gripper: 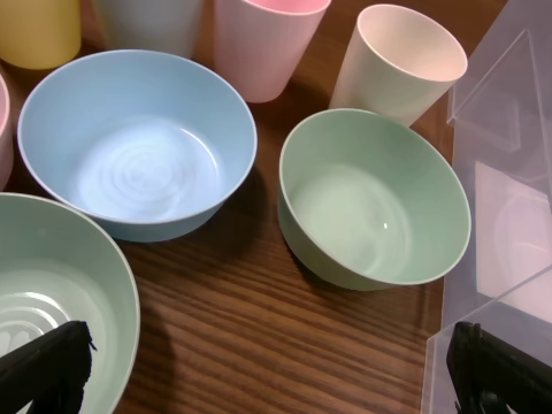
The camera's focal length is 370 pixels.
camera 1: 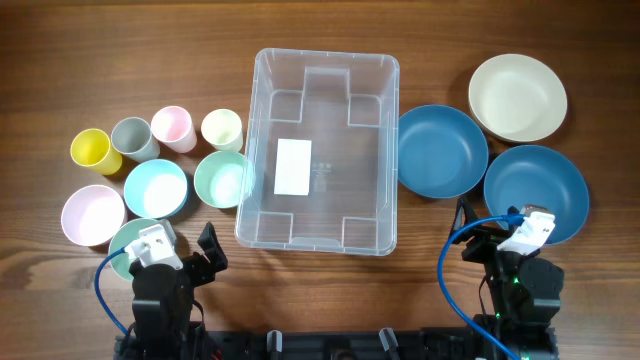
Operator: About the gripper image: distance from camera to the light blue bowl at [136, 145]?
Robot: 242 millimetres.
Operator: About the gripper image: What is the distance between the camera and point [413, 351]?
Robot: 217 millimetres.
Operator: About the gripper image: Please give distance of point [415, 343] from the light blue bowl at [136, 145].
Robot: 213 millimetres.
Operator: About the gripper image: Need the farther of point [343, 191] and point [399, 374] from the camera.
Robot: Point [343, 191].
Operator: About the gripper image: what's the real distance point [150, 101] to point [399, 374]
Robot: 228 millimetres.
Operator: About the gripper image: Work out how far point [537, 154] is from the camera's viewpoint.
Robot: 176 millimetres.
